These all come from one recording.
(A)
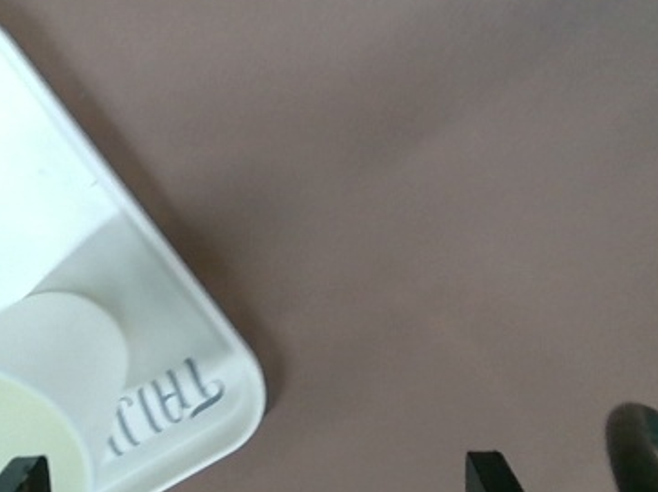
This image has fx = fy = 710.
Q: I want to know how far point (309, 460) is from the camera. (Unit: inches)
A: about 12.7 in
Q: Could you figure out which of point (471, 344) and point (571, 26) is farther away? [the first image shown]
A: point (471, 344)
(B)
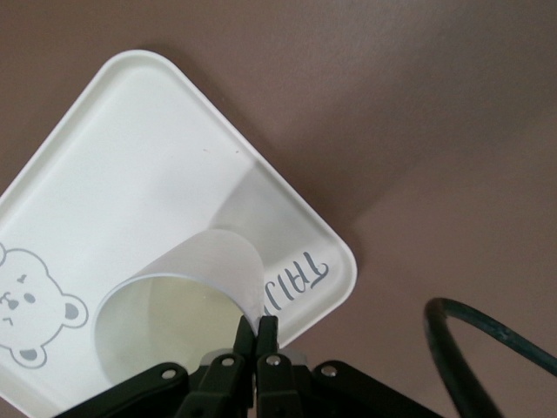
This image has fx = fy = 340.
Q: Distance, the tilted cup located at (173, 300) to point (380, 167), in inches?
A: about 6.1 in
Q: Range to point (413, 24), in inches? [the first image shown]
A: about 10.2 in
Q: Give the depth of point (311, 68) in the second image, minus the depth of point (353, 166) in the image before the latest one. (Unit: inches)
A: -2.7 in
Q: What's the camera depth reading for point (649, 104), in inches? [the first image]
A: about 10.5 in
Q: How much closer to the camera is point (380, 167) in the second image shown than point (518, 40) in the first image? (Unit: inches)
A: 1.5 in
